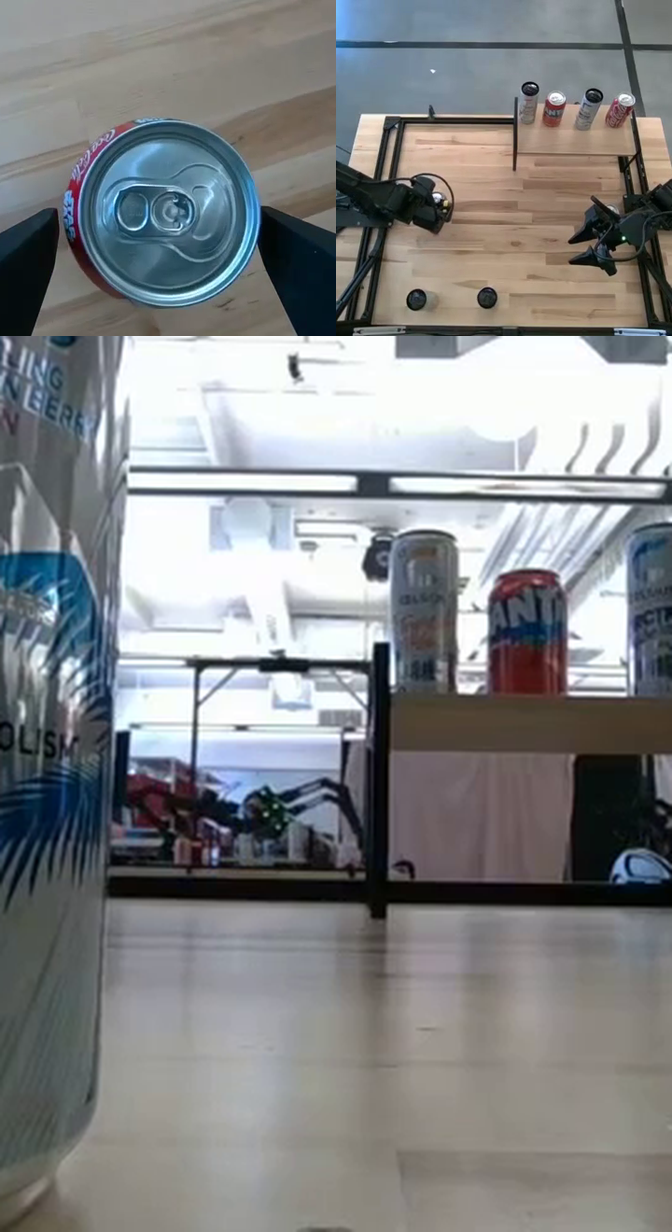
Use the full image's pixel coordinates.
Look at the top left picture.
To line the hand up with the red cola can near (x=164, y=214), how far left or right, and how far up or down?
0.1cm right, 1.0cm up.
